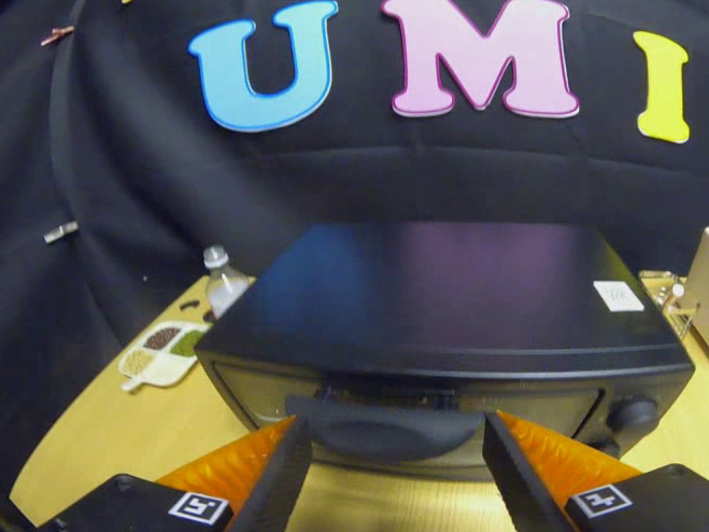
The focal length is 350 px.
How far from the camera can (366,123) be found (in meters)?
0.64

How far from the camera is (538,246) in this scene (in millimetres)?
269

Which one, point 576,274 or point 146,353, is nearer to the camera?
point 576,274

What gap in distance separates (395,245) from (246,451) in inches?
8.89

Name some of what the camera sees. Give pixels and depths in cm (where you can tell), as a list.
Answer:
- door handle (382, 441)
- small white sticker (619, 295): 19.0 cm
- toaster oven (436, 309): 20.8 cm

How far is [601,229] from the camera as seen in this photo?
624 mm

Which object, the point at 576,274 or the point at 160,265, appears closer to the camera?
the point at 576,274

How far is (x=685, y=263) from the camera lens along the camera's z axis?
61.0 centimetres

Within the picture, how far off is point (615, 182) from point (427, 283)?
0.64 m

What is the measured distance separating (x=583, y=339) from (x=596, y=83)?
0.68 meters

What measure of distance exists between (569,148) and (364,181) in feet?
1.40

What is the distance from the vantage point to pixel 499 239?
28.8cm

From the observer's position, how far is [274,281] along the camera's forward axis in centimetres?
26.7

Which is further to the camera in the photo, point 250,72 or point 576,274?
point 250,72

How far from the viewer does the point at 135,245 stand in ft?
2.51

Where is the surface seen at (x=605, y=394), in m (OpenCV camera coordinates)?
(0.132, 0.078, 0.141)

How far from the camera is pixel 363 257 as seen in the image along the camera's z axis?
28.5 centimetres

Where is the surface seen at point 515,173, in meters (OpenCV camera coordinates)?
(0.310, -0.211, 0.618)
